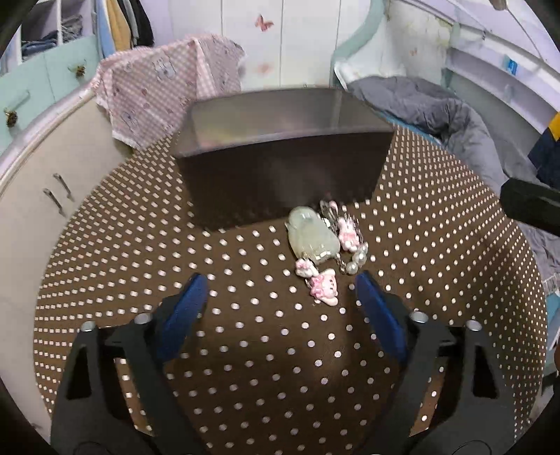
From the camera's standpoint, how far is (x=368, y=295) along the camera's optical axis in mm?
91

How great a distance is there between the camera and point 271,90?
171 mm

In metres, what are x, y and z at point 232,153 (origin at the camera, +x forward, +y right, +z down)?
(0.111, -0.026, -0.033)

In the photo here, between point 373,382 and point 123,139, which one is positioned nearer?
point 373,382

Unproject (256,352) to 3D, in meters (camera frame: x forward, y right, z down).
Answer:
(0.100, -0.013, 0.074)

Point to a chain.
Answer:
(355, 263)

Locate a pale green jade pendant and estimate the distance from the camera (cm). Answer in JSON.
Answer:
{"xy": [312, 235], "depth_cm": 14.1}

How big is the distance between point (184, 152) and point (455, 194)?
0.260 m

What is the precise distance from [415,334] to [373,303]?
28 mm

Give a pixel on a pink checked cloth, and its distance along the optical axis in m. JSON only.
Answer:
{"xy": [158, 91], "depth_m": 0.652}

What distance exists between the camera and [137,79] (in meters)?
0.587

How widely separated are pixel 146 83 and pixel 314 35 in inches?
45.27

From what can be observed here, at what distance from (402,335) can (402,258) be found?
90 mm

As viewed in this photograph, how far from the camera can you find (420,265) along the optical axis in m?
0.132

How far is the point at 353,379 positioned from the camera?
88mm

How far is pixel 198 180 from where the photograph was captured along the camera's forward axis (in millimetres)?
118

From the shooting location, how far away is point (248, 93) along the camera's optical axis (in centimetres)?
16.6

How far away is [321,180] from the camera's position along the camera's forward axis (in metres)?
0.144

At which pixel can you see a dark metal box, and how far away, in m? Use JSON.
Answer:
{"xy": [280, 168], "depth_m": 0.127}

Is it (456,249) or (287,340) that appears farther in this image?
(456,249)

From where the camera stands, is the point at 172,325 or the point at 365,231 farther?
the point at 365,231
